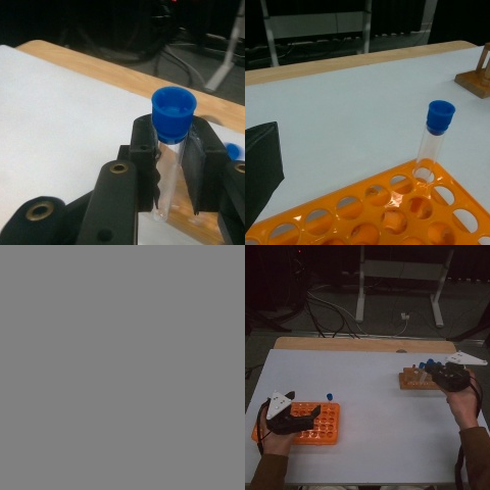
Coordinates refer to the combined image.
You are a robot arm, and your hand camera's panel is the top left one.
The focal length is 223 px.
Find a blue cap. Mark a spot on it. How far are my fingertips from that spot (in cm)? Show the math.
Where the fingertips would meet: pixel (164, 135), depth ~ 11.2 cm
Blue cap: pixel (173, 113), depth ~ 7.5 cm
Forward = object depth - fingertip depth = 7.5 - 11.2 = -3.7 cm
Right of the fingertips ~ 0.0 cm
Down from the fingertips ~ -0.9 cm
Distance = sqrt(forward**2 + right**2 + down**2) = sqrt((-3.7)**2 + 0.0**2 + (-0.9)**2) = 3.8 cm
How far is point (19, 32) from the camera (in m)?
1.263
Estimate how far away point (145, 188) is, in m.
0.075
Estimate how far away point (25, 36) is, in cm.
130.4
